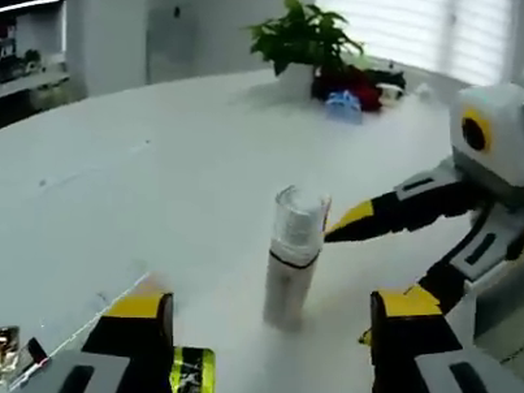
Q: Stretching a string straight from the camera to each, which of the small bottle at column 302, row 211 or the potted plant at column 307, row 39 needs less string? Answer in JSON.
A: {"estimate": "the small bottle"}
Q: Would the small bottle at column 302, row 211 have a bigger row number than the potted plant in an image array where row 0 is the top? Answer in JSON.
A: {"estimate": "yes"}
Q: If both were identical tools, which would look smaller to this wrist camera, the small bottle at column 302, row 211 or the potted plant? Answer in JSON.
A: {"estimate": "the potted plant"}
